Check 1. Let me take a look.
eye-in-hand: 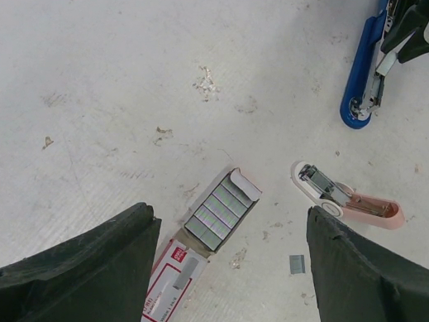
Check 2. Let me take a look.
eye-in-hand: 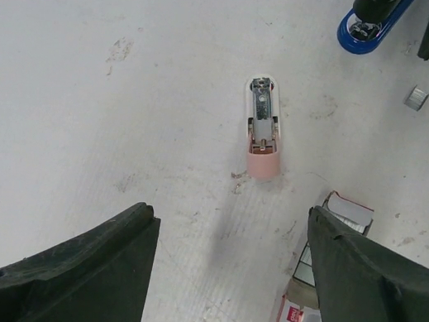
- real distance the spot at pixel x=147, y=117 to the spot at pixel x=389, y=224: 21.8 cm.
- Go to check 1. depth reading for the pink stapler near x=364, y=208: 32.6 cm.
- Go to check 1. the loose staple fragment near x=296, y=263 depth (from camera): 33.9 cm.
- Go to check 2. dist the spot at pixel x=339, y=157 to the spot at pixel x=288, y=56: 9.7 cm.
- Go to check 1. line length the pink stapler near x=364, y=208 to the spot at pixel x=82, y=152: 26.0 cm.
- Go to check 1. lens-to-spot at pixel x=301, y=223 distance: 35.1 cm.
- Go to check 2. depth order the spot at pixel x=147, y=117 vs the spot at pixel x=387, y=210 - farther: The spot at pixel x=147, y=117.
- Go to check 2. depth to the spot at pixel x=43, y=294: 6.9 cm.
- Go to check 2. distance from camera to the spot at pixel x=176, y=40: 32.7 cm.
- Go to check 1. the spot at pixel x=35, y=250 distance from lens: 28.9 cm.
